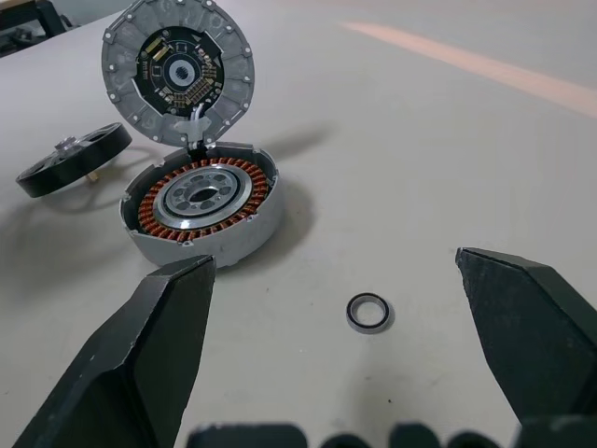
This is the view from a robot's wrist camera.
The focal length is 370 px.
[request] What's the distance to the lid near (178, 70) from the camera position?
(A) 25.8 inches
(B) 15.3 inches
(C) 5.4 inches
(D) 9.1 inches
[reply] D
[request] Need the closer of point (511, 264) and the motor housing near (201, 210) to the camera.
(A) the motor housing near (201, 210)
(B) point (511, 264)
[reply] B
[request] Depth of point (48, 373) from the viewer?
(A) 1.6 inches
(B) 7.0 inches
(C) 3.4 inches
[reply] B
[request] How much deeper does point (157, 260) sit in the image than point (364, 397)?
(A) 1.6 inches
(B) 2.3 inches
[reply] B
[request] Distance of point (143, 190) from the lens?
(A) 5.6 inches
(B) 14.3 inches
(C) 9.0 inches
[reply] C
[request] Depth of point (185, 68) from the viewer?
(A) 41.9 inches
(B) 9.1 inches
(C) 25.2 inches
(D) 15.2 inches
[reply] B
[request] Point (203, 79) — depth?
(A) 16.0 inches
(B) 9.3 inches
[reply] B
